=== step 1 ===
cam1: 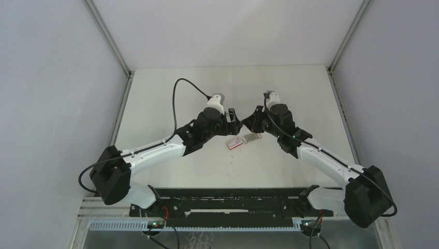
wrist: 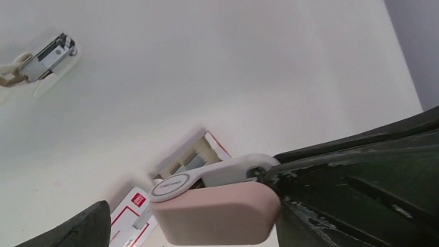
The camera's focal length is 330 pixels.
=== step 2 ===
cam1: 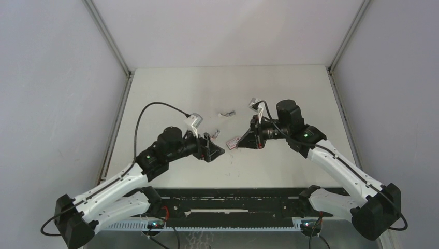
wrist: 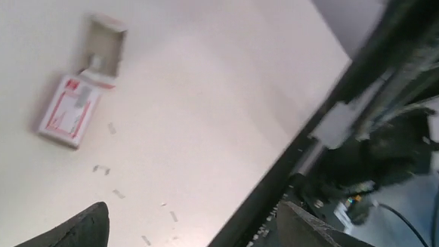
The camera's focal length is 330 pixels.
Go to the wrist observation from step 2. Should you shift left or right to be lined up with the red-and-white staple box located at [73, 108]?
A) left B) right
A

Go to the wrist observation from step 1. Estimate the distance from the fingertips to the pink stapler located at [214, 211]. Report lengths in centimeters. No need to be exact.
2 cm

